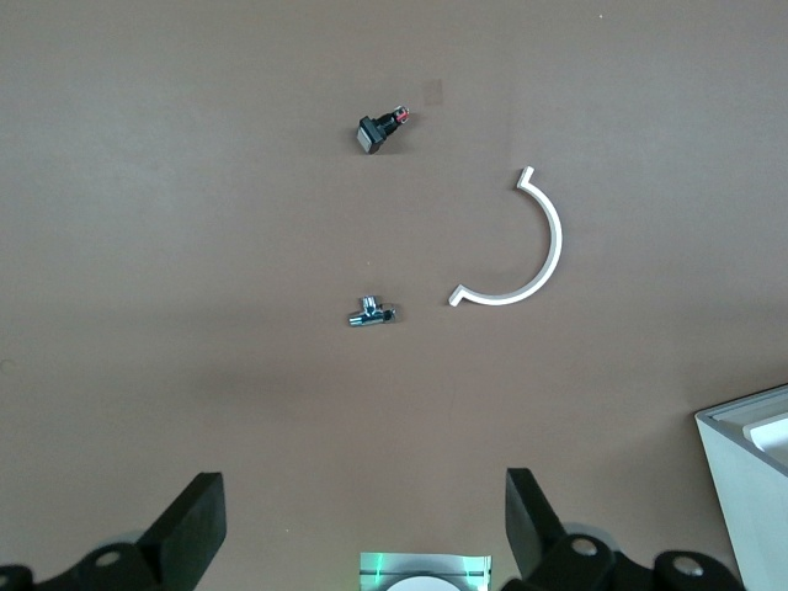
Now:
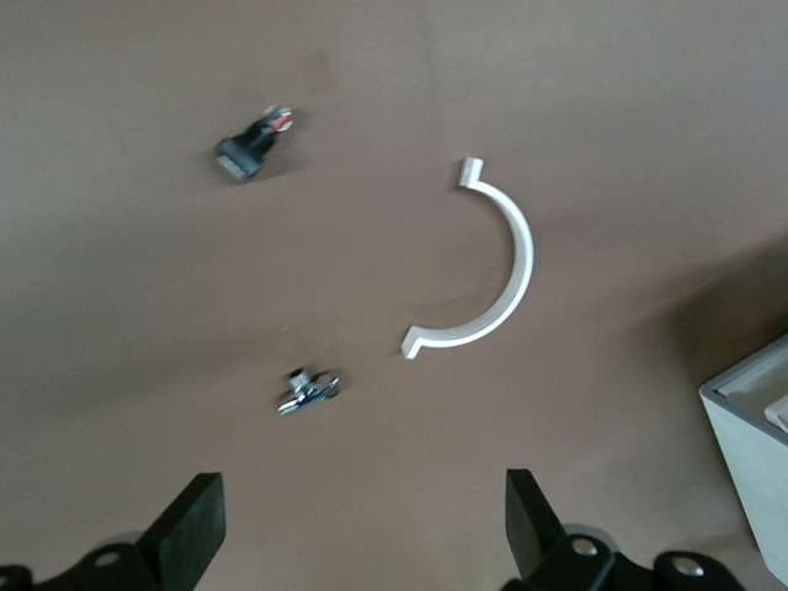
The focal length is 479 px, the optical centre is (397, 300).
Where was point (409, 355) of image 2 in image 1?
[452, 303]
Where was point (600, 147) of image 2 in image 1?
[629, 182]
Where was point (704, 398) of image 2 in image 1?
[699, 420]
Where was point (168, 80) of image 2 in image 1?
[341, 80]
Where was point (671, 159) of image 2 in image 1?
[688, 204]
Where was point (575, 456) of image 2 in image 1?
[574, 441]
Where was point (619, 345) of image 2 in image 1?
[626, 349]
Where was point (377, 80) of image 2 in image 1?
[472, 104]
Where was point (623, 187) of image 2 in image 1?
[645, 217]
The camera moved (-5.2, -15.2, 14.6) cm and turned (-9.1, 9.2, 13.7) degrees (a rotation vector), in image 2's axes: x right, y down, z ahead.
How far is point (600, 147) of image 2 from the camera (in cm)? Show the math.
In image 1: (629, 182)
Lens distortion: small
Without the rotation = (629, 182) rotated by (9.1, -9.2, -13.7) degrees = (509, 64)
Disparity in x = 509 - 600 = -91 px
Pixels from centre = 509 - 397 = 112 px
Depth = (focal length * move right - pixels from centre * move ahead) / disparity = (479 * (-5.2) - 112 * 14.6) / (-91) = (-2490.8 - 1635.2) / (-91) = -4126 / (-91) = 45.3 cm
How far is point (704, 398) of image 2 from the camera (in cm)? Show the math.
In image 1: (699, 420)
Lens distortion: small
Without the rotation = (699, 420) rotated by (9.1, -9.2, -13.7) degrees = (606, 277)
Disparity in y = 277 - 398 = -121 px
Pixels from centre = 277 - 300 = -23 px
Depth = (focal length * move down - pixels from centre * move ahead) / disparity = (479 * (-15.2) - (-23) * 14.6) / (-121) = (-7280.8 - (-335.8)) / (-121) = -6945 / (-121) = 57.4 cm
